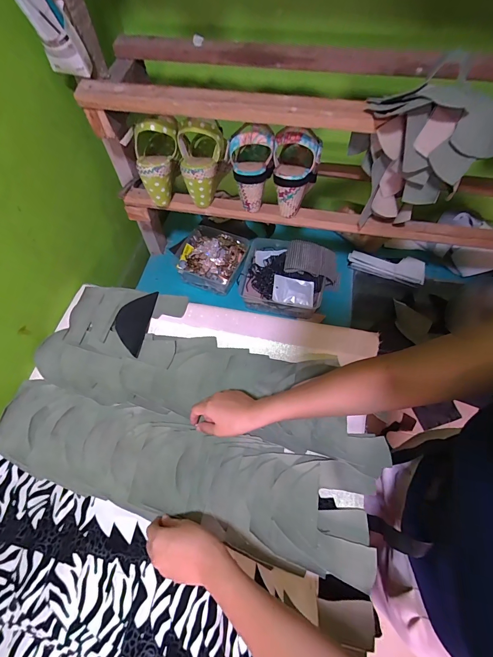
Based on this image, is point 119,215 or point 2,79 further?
point 119,215

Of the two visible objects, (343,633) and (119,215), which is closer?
(343,633)

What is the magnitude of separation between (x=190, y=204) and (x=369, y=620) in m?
0.73

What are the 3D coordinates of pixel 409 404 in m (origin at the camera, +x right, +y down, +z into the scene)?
(0.199, 0.093, 0.395)

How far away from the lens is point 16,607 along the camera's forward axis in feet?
1.41

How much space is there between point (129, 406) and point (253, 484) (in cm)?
24.5

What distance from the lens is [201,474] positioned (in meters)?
0.50

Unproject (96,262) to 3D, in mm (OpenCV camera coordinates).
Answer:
(-344, -151, 740)

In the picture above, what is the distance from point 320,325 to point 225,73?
58.0 cm

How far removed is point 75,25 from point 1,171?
9.69 inches

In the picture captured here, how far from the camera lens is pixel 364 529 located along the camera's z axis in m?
0.47

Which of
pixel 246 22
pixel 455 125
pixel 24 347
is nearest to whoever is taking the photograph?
pixel 455 125

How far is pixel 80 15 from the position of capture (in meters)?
0.49

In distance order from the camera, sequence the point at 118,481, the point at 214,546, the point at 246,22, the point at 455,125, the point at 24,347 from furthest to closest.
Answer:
the point at 246,22
the point at 24,347
the point at 118,481
the point at 455,125
the point at 214,546

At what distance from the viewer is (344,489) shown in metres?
0.50

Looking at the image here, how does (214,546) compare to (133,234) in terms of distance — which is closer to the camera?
(214,546)

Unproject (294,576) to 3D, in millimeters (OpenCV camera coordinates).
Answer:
(65, 337, 437)

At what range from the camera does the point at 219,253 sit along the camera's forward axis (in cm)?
81.5

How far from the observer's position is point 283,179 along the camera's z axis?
54.5cm

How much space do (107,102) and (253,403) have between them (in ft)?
1.70

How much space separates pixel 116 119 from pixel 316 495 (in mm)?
695

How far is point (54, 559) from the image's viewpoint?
45.5 cm

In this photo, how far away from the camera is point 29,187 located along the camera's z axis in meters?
0.53
